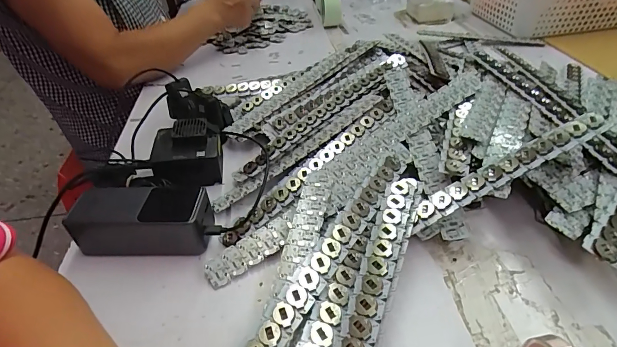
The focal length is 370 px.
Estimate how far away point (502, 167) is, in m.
0.347
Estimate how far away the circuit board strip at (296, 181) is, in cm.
42.1
